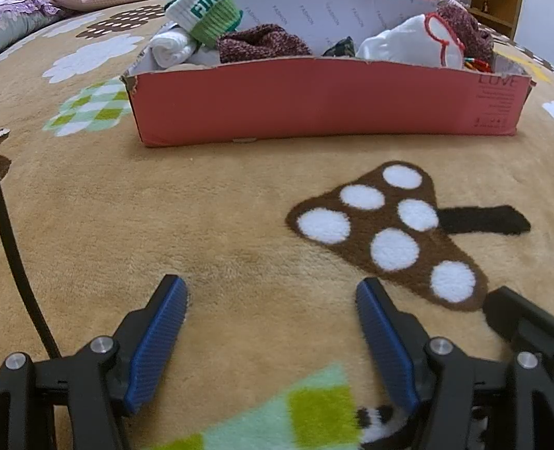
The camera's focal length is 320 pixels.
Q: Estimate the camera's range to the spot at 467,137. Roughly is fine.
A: About 19 centimetres.
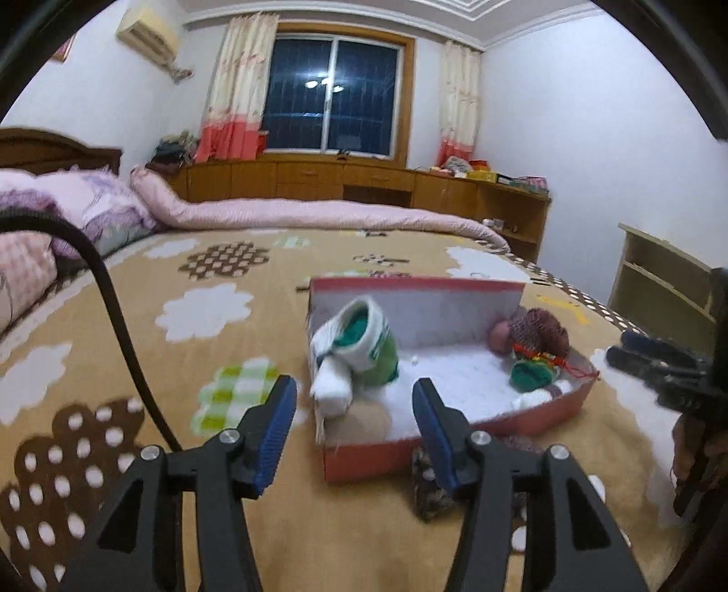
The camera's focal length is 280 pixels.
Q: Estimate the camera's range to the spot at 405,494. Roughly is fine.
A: About 16 centimetres.
